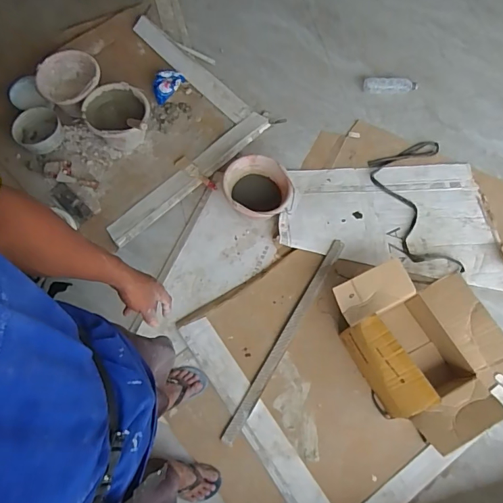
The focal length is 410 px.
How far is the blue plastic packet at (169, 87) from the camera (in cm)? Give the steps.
Edge pixels: (182, 74), (156, 101)
Physical size ≈ 16.2 cm
Size in the image = sqrt((182 - 156)^2 + (101 - 74)^2) = 37 px
Distance = focal length * physical size / size in the image = 410 * 16.2 / 37 = 179.5 cm
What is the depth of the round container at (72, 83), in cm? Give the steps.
Edge pixels: (83, 51), (53, 104)
Physical size ≈ 24.7 cm
Size in the image = sqrt((83 - 53)^2 + (104 - 51)^2) = 61 px
Distance = focal length * physical size / size in the image = 410 * 24.7 / 61 = 166.0 cm
